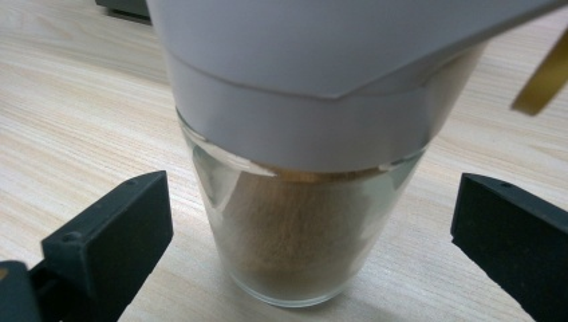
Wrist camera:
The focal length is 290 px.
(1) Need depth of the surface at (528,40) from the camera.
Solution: 0.344 meters
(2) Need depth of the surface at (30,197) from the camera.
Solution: 0.146 meters
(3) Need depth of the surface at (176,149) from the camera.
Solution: 0.174 meters
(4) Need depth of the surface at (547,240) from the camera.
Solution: 0.064 meters
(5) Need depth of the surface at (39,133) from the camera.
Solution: 0.177 meters
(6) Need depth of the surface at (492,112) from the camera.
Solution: 0.227 meters
